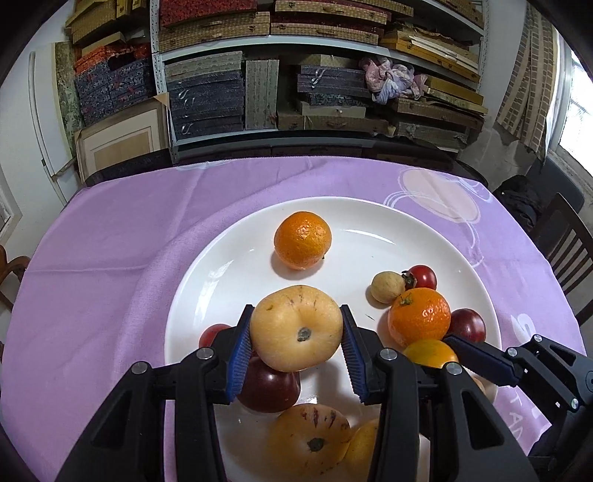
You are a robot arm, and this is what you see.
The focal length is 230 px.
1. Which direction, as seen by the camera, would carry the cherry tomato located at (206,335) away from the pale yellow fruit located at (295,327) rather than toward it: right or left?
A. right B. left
B. left
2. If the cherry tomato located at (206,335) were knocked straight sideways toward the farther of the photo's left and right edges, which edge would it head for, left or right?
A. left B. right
B. right
